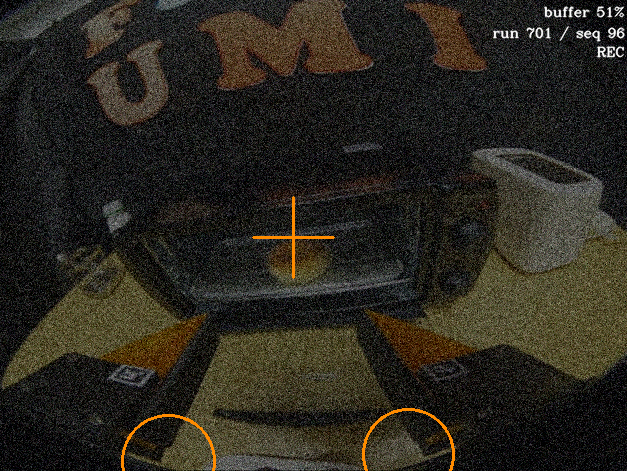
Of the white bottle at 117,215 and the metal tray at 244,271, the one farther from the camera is the white bottle.
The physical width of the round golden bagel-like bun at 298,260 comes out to 7.3 cm.
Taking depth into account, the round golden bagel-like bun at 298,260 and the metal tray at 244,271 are 7.5 cm apart.
